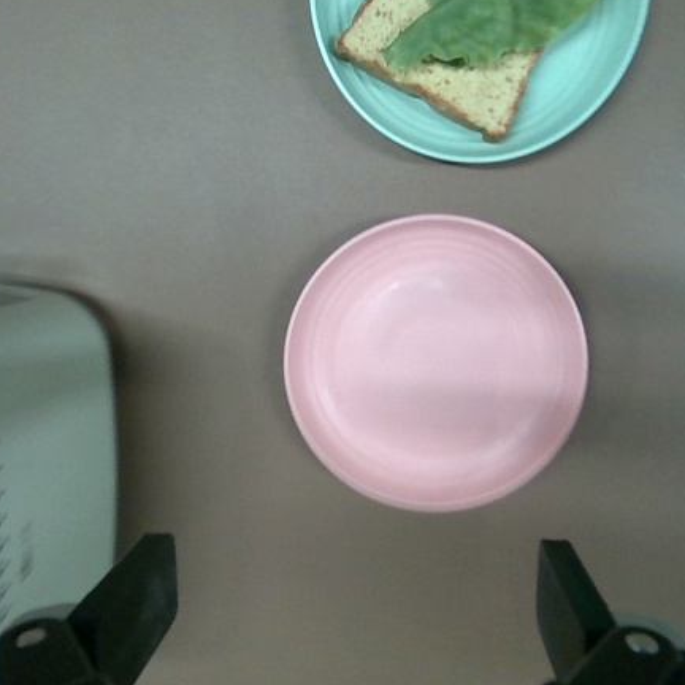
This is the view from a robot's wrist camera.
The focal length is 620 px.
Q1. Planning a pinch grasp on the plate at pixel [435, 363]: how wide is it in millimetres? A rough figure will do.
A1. 202 millimeters

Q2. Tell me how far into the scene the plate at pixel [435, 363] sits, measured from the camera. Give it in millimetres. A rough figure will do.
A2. 425 millimeters

